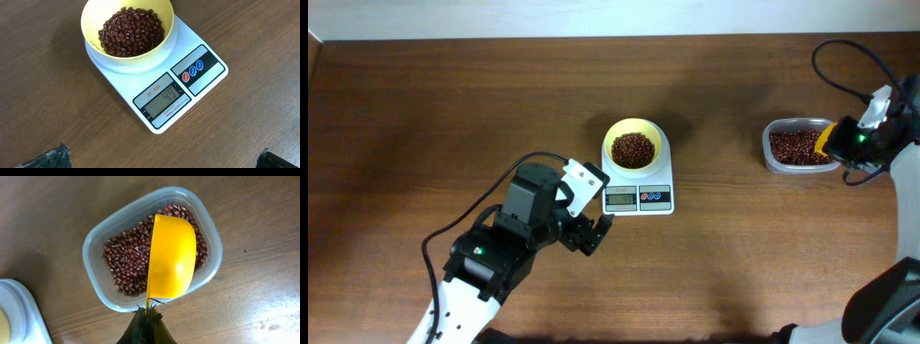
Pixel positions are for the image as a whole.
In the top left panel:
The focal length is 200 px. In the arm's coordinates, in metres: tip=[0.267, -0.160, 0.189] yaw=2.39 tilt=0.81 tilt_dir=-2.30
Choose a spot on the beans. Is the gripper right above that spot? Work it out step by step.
Beans: pixel (131, 31)
Where the gripper would land: (168, 162)
Error right in the picture ≈ -0.053 m
Error up in the picture ≈ 0.177 m
Picture right, in the arm's axes = (cos(yaw), sin(yaw)) = (cos(2.39), sin(2.39)) = (-0.731, 0.683)
Picture up, in the arm's axes = (-sin(yaw), cos(yaw)) = (-0.683, -0.731)
Move = error right × picture right + error up × picture up = -0.053 × (-0.731, 0.683) + 0.177 × (-0.683, -0.731) = (-0.082, -0.166) m
Target = tip + move = (0.267, -0.160) + (-0.082, -0.166) = (0.185, -0.326) m
Length of the move = √((-0.082)² + (-0.166)²) = 0.185 m
Lined up (within 0.02 m)? 0.185 ≥ 0.02, so no
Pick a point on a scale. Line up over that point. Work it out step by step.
Scale: pixel (206, 83)
Where the gripper would land: (168, 162)
Error right in the picture ≈ 0.058 m
Error up in the picture ≈ 0.113 m
Picture right, in the arm's axes = (cos(yaw), sin(yaw)) = (cos(2.39), sin(2.39)) = (-0.731, 0.683)
Picture up, in the arm's axes = (-sin(yaw), cos(yaw)) = (-0.683, -0.731)
Move = error right × picture right + error up × picture up = 0.058 × (-0.731, 0.683) + 0.113 × (-0.683, -0.731) = (-0.120, -0.043) m
Target = tip + move = (0.267, -0.160) + (-0.120, -0.043) = (0.147, -0.203) m
Length of the move = √((-0.120)² + (-0.043)²) = 0.127 m
Lined up already (within 0.02 m)? 0.127 ≥ 0.02, so no
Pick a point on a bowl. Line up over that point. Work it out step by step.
Bowl: pixel (100, 5)
Where the gripper would land: (168, 162)
Error right in the picture ≈ -0.096 m
Error up in the picture ≈ 0.208 m
Picture right, in the arm's axes = (cos(yaw), sin(yaw)) = (cos(2.39), sin(2.39)) = (-0.731, 0.683)
Picture up, in the arm's axes = (-sin(yaw), cos(yaw)) = (-0.683, -0.731)
Move = error right × picture right + error up × picture up = -0.096 × (-0.731, 0.683) + 0.208 × (-0.683, -0.731) = (-0.072, -0.218) m
Target = tip + move = (0.267, -0.160) + (-0.072, -0.218) = (0.195, -0.378) m
Length of the move = √((-0.072)² + (-0.218)²) = 0.230 m
Lined up already (within 0.02 m)? 0.230 ≥ 0.02, so no
